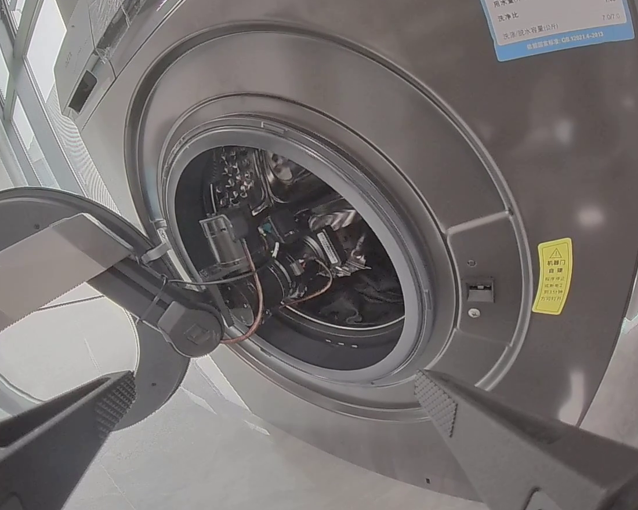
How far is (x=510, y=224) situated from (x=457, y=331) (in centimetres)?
10.3

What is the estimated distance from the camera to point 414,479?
16.92 inches

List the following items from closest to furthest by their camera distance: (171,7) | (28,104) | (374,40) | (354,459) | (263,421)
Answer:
(374,40), (171,7), (354,459), (263,421), (28,104)

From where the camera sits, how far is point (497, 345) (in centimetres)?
21.0

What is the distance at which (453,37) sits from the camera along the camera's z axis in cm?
11.3

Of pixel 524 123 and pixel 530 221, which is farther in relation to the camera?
pixel 530 221

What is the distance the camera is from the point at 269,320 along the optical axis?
17.30 inches

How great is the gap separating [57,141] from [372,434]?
8.974ft

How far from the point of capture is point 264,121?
7.71 inches

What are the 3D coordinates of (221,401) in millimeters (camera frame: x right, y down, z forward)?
(-253, 405, 754)

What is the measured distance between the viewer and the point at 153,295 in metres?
0.266

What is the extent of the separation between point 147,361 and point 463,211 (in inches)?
18.53

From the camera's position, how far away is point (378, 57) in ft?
0.443

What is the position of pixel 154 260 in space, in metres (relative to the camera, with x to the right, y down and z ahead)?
(-0.230, 0.011, 0.387)

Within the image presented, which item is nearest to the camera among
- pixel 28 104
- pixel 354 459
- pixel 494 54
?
pixel 494 54

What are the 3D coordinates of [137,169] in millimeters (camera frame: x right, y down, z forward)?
(-227, -105, 325)

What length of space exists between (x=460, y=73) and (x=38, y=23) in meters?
2.570

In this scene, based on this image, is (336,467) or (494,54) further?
(336,467)

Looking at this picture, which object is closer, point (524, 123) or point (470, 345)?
point (524, 123)

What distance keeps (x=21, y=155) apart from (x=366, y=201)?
4.030 meters

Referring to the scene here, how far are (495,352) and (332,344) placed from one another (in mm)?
229

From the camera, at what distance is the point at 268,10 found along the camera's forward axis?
0.140 meters

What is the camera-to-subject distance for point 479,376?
0.778 ft
